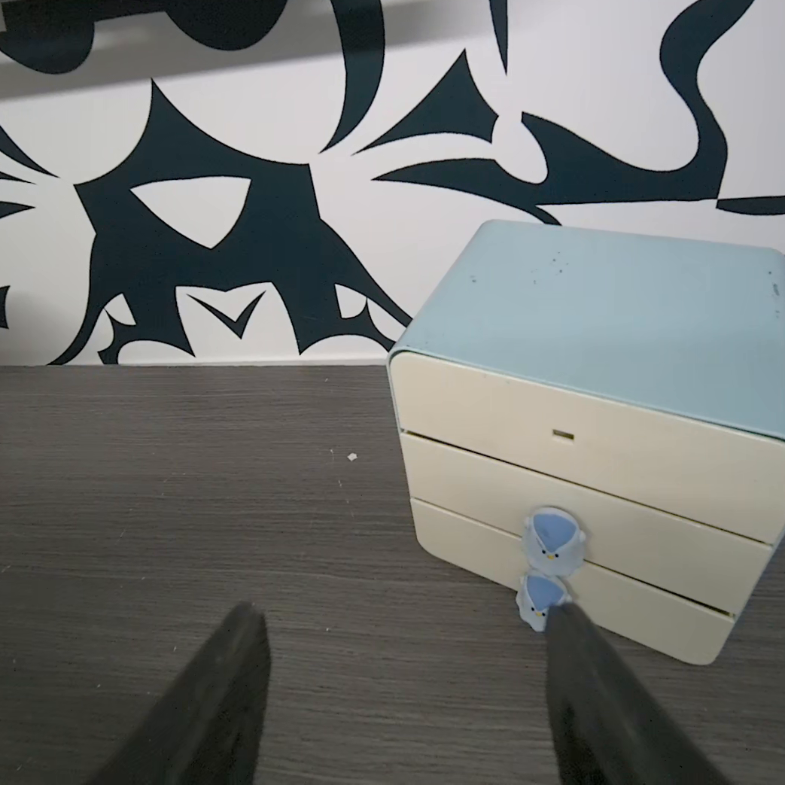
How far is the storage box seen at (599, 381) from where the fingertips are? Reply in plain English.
The storage box seen at (599, 381) lies roughly 13.9 centimetres from the fingertips.
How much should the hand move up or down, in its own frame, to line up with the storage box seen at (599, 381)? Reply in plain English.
The TCP, moving up or down in the gripper's own frame to center on the storage box seen at (599, 381), needs to go 2.1 centimetres down.
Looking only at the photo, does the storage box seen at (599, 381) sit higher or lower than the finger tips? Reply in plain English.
In the photo, the storage box seen at (599, 381) appears higher than the finger tips.
